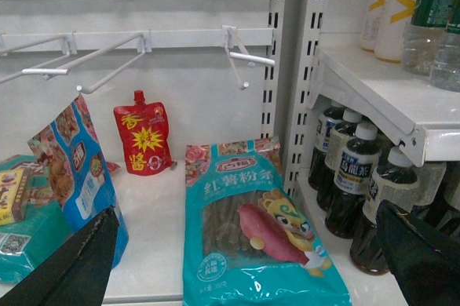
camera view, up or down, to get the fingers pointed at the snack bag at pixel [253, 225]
To aim directly at the snack bag at pixel [253, 225], the end effector must shift, in its own camera frame, down.
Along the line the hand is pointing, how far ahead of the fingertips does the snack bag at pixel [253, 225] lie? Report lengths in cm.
Only counting the approach direction, the snack bag at pixel [253, 225] is forward of the fingertip plane by 25.6 cm.
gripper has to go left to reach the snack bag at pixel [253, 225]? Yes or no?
No
